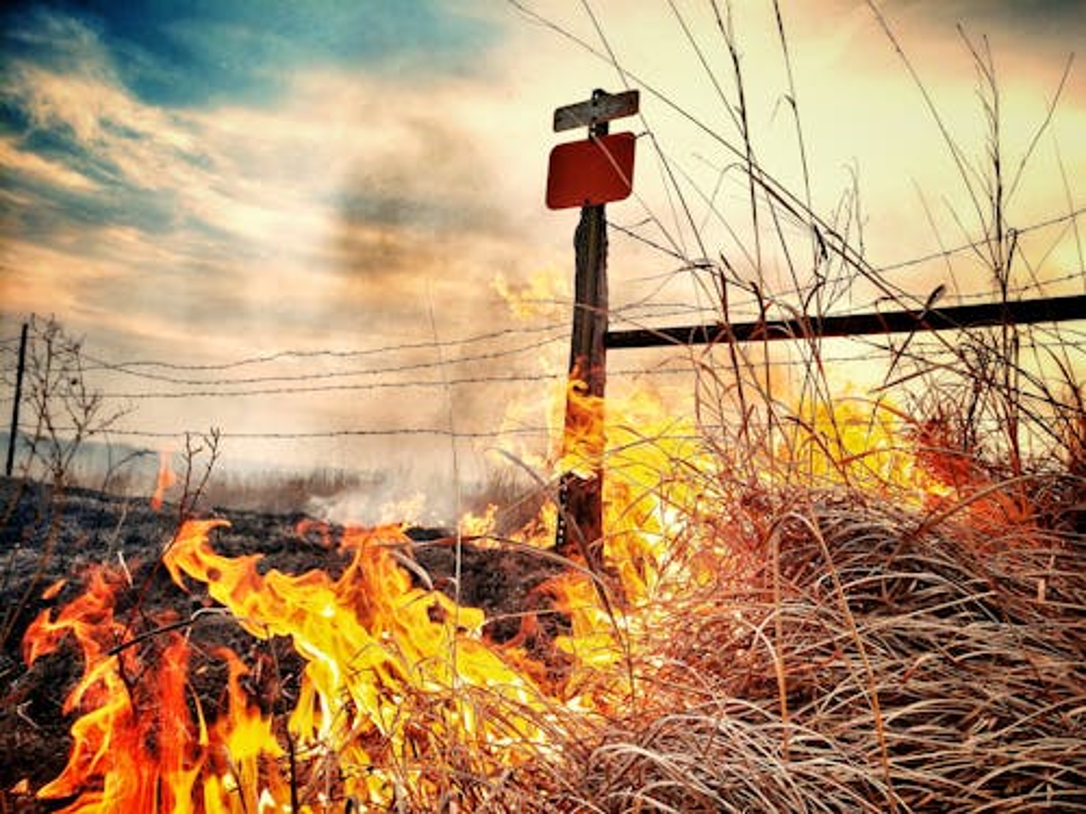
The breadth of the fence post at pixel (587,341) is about 0.12 meters.
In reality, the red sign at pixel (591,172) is 0.36 meters wide.
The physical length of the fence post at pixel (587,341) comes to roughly 1.84 meters.
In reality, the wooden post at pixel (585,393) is 0.12 meters wide.
